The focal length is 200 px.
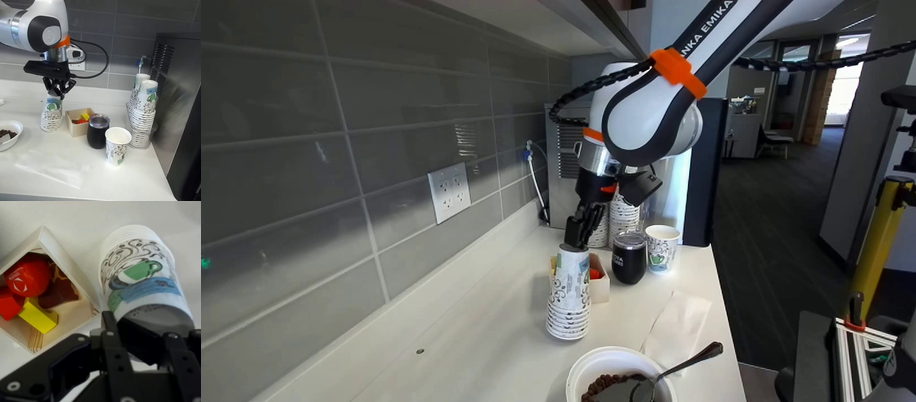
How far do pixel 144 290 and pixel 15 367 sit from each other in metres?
0.366

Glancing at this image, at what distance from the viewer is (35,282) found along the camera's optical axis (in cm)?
26.1

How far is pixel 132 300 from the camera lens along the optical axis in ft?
0.505

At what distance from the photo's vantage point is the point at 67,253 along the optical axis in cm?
29.1

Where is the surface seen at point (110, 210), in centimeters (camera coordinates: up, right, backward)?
(11.8, 1.3, -27.1)

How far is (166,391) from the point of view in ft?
0.284

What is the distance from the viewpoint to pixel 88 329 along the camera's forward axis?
388 mm

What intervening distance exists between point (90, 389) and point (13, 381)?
0.033m

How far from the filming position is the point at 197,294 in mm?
377

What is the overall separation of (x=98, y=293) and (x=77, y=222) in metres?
0.117

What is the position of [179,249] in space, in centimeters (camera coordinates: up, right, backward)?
(7.7, 11.5, -32.1)

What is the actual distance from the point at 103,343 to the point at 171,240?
24.6cm

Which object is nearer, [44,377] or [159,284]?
[44,377]

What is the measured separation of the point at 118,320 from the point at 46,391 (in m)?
0.083

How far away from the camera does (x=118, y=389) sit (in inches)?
2.98

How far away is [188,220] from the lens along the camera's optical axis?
0.975ft

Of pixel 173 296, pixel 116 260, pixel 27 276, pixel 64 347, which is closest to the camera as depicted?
pixel 64 347

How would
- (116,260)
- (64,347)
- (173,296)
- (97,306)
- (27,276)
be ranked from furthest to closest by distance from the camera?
(97,306)
(27,276)
(116,260)
(173,296)
(64,347)

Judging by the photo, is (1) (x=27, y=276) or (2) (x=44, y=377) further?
(1) (x=27, y=276)

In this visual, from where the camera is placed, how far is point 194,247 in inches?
12.71

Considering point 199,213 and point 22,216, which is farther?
point 199,213

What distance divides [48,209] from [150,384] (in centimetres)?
24.1

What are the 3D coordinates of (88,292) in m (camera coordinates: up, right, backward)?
(0.012, -0.017, -0.274)
